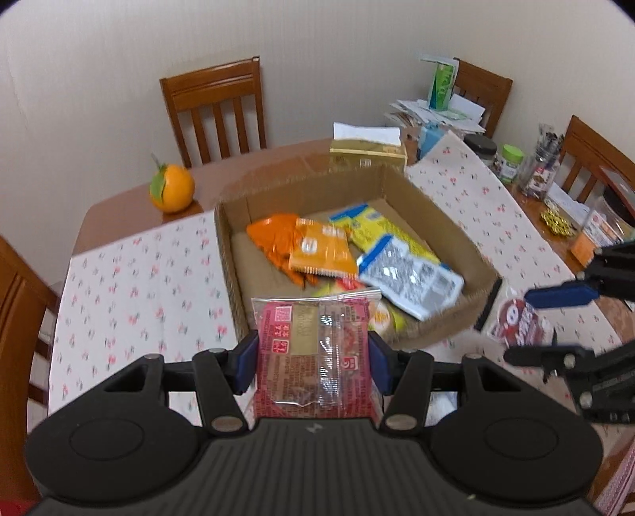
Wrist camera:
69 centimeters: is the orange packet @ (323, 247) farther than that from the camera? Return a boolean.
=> False
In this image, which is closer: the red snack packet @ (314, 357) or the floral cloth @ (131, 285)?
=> The red snack packet
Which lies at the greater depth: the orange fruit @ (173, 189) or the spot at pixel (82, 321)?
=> The orange fruit @ (173, 189)
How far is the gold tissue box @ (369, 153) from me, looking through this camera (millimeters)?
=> 460 millimeters
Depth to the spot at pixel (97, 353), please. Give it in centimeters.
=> 28.5 centimeters
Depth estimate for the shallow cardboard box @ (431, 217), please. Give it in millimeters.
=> 345 millimeters
